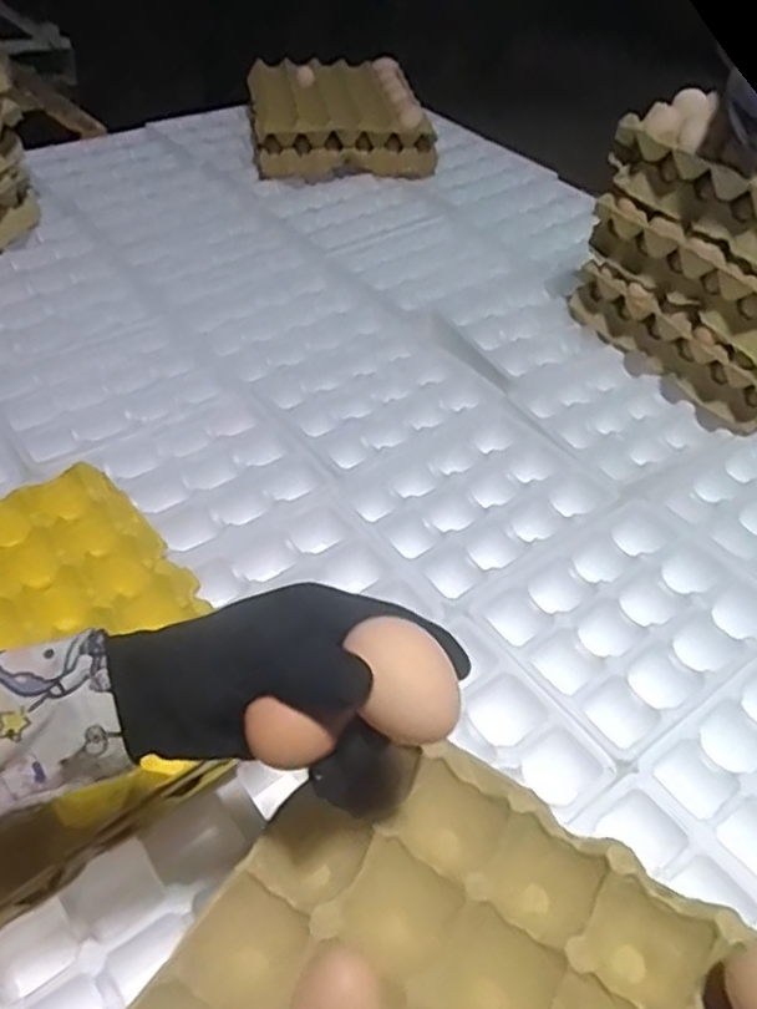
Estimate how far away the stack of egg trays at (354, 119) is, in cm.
136.9
